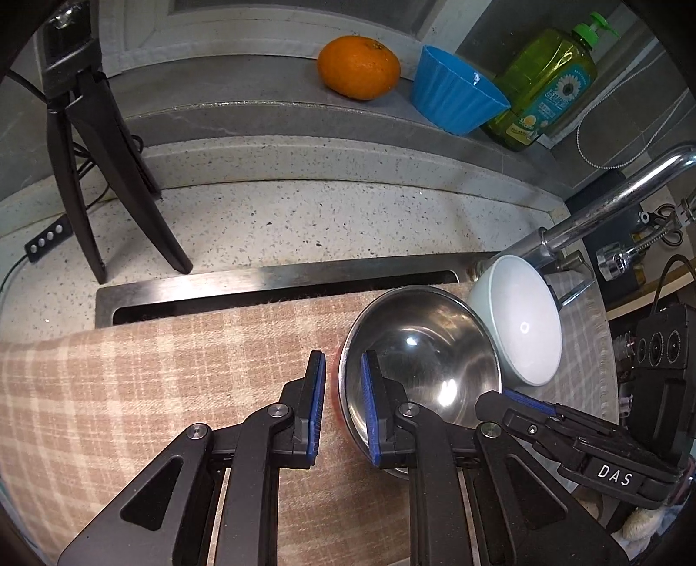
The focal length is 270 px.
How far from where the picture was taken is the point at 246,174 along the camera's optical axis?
0.23 meters

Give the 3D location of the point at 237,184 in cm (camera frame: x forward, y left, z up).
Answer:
(23.2, 10.3, 10.1)

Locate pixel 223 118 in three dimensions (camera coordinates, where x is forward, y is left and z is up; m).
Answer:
(0.171, 0.098, 0.140)

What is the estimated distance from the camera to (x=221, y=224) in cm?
21.4

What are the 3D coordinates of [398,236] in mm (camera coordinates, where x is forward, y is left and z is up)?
(270, -57, 55)

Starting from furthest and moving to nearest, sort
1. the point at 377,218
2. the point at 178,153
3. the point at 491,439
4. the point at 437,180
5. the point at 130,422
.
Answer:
the point at 437,180
the point at 377,218
the point at 178,153
the point at 130,422
the point at 491,439

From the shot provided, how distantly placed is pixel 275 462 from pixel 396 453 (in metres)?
0.04

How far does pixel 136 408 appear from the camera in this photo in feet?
0.39

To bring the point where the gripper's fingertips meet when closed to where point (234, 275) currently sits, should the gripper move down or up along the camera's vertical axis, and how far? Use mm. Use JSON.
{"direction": "up", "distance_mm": 46}

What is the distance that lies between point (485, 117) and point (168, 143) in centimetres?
30.5

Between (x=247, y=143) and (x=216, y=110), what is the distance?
0.141ft

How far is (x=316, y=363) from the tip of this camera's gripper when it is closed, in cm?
2.4

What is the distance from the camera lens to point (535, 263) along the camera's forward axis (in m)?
0.21

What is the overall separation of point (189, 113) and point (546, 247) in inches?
13.13

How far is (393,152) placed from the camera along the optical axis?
9.77 inches

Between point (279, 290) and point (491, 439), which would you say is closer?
point (491, 439)

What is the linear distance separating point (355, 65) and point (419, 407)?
235 millimetres

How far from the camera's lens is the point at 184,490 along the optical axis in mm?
43

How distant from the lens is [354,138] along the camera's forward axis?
230 mm

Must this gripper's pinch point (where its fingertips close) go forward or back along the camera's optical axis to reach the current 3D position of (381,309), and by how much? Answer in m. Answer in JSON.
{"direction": "forward", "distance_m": 0.022}

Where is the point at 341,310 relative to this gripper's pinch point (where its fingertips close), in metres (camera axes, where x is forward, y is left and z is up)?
(0.055, 0.001, 0.020)

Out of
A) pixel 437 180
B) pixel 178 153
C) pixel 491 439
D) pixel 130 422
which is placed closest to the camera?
pixel 491 439

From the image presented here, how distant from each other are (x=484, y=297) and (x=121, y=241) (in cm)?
30.0

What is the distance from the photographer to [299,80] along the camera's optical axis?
193 millimetres

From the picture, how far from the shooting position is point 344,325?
0.601 ft

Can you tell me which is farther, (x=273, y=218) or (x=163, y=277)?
(x=273, y=218)

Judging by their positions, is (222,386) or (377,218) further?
(377,218)
